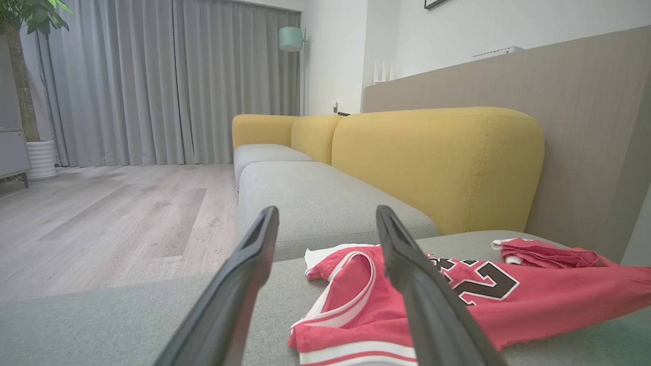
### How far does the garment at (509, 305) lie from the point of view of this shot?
roughly 245 millimeters

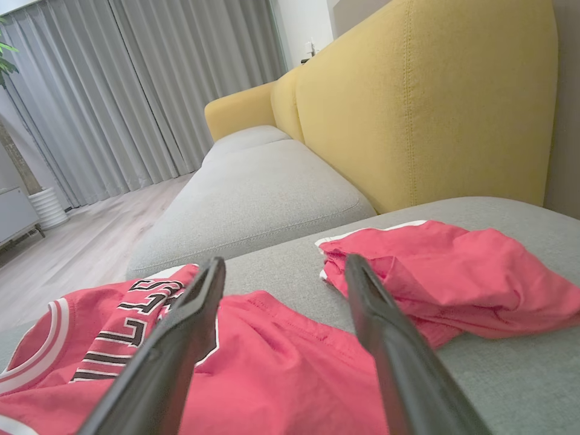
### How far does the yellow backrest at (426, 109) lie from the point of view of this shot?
roughly 522 millimeters

